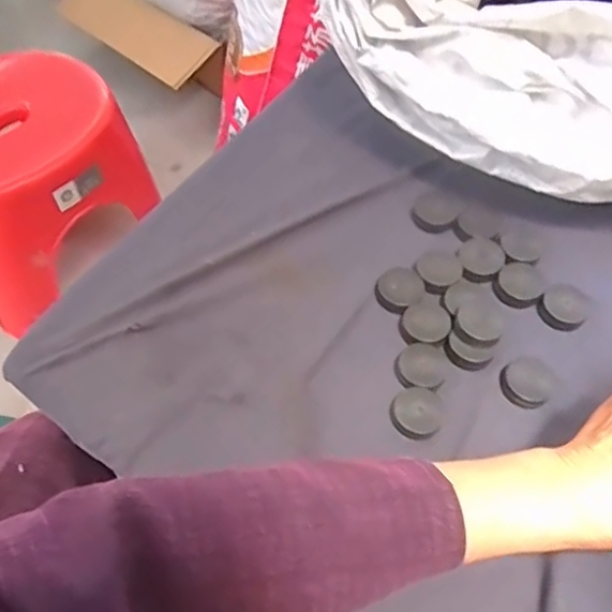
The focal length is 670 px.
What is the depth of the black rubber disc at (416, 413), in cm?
44.0
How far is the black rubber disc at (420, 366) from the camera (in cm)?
45.7
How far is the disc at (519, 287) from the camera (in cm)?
48.8
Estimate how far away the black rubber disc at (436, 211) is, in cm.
52.4
